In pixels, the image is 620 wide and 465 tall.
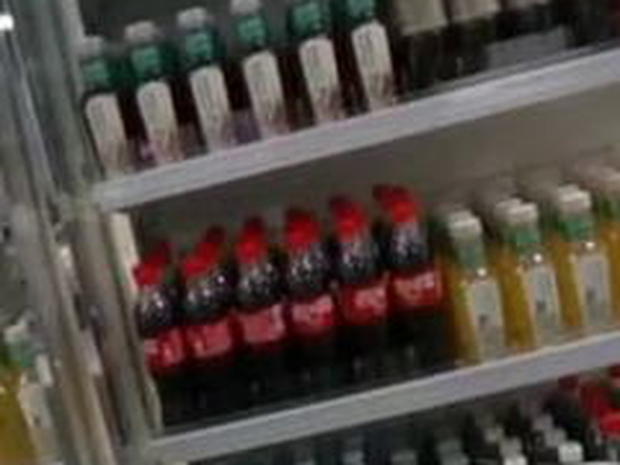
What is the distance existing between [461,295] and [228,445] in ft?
1.214

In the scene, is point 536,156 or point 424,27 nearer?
point 424,27

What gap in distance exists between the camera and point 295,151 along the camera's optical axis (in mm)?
1127

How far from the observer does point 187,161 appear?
3.758 ft

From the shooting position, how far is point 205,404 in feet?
3.832

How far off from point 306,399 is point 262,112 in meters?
0.391

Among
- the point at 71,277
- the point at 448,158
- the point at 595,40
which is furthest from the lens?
the point at 448,158

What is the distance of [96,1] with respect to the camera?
1.384 meters

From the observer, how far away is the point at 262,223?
1368 mm

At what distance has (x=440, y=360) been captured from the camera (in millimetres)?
1174

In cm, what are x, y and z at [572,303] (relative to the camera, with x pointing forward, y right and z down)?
(115.5, 34.2, 9.6)

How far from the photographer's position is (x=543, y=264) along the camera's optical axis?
114.2 centimetres

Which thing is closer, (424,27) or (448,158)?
(424,27)

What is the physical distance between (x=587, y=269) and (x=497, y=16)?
0.351m

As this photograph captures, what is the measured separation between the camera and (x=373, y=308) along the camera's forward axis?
3.761 feet

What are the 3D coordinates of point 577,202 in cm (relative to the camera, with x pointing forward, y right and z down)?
(114.7, 34.2, -3.5)

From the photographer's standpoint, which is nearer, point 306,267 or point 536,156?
point 306,267

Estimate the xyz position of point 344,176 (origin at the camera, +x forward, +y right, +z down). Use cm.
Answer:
(145.4, 5.5, -8.9)

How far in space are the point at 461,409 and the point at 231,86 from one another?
61.7cm

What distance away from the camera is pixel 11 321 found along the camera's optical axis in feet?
4.015

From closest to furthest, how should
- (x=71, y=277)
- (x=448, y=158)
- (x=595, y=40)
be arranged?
1. (x=71, y=277)
2. (x=595, y=40)
3. (x=448, y=158)

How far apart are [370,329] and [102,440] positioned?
38.2cm

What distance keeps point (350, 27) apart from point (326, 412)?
1.678 ft
